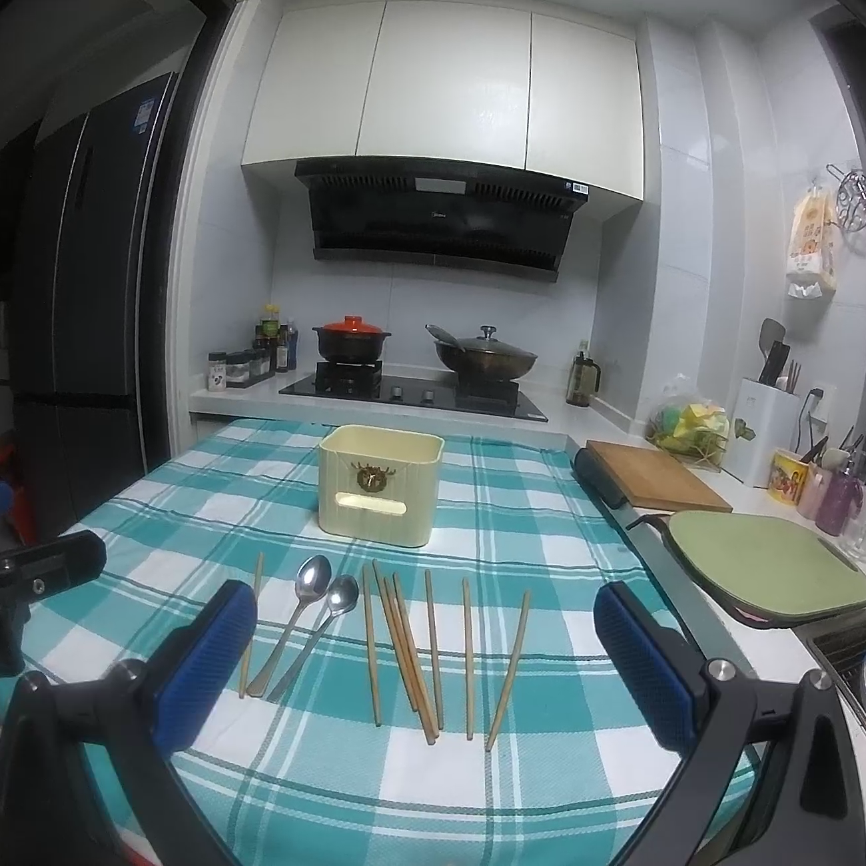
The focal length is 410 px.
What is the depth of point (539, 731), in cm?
28.1
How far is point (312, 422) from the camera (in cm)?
101.0
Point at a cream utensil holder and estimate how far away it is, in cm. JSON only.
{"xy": [376, 476], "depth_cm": 51.7}
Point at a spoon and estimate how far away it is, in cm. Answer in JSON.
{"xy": [314, 575], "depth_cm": 43.4}
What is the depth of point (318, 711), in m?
0.28
